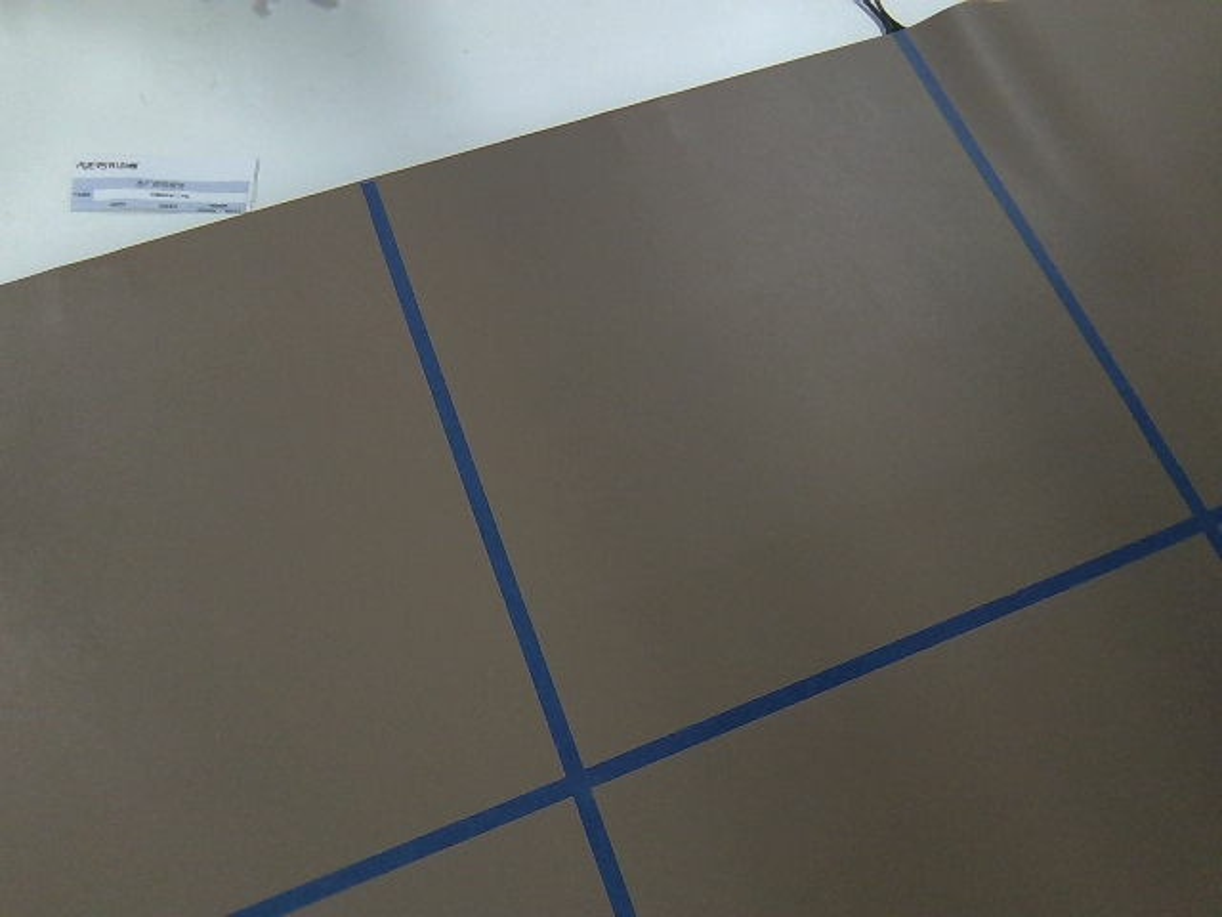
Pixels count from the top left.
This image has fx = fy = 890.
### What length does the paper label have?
14.0 cm

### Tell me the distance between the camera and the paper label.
69.2 cm

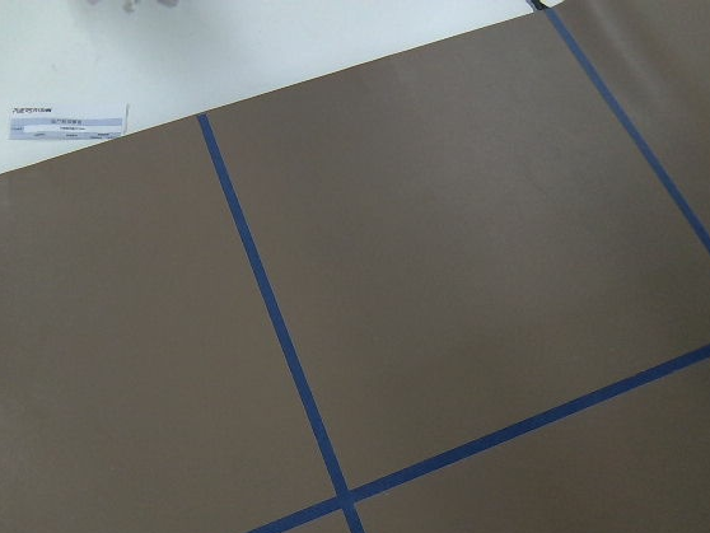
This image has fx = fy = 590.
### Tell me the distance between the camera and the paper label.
71.8 cm

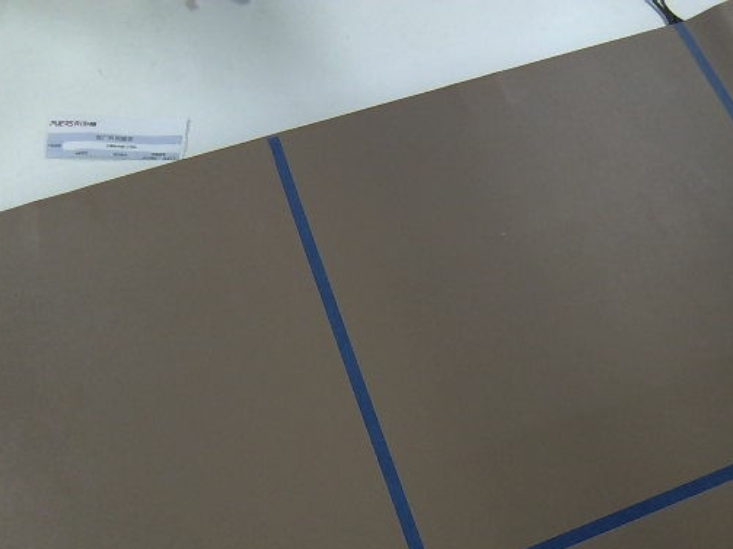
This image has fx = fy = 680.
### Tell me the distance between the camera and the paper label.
69.3 cm

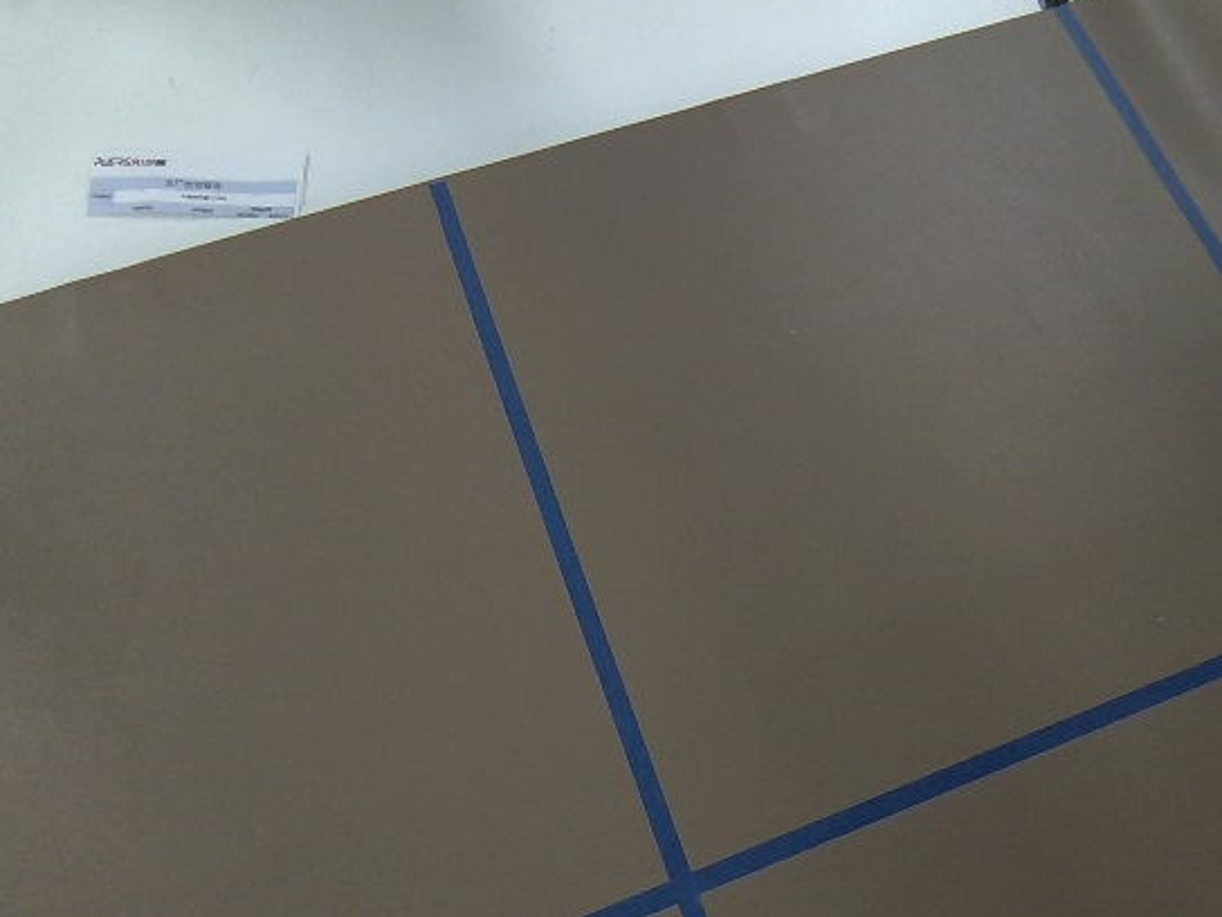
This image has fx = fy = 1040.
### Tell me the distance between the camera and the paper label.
69.3 cm

